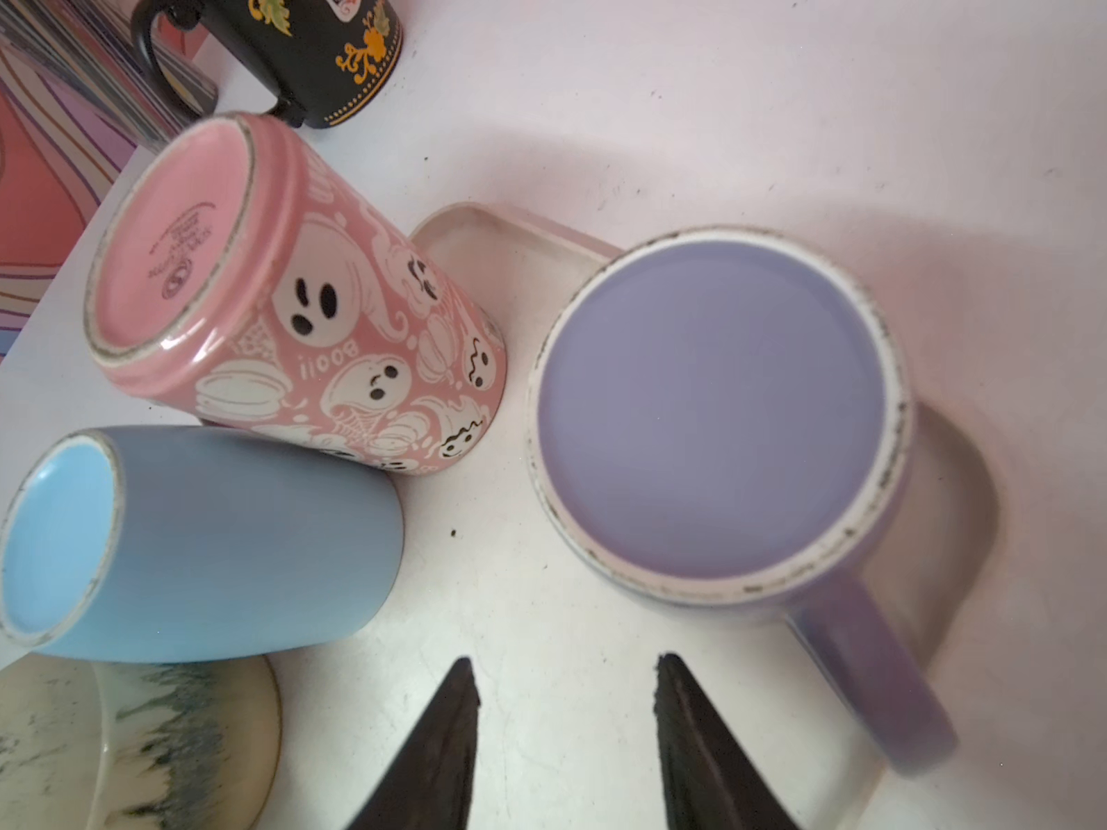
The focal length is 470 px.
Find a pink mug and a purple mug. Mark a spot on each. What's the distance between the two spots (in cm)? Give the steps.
Pink mug: pixel (272, 314), depth ≈ 12.1 cm
Purple mug: pixel (721, 401), depth ≈ 9.3 cm
Difference in the image plane ≈ 10.9 cm
Depth difference = 12.1 - 9.3 = 2.8 cm
Straight-line distance = √(difference in the image plane² + depth difference²) = √(10.9² + 2.8²) = 11.3 cm
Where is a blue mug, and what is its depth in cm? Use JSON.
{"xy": [189, 542], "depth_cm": 13.8}
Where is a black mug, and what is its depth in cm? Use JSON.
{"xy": [318, 50], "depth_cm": 29.5}
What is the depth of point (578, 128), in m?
0.246
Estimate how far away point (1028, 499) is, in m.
0.136
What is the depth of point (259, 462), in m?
0.165
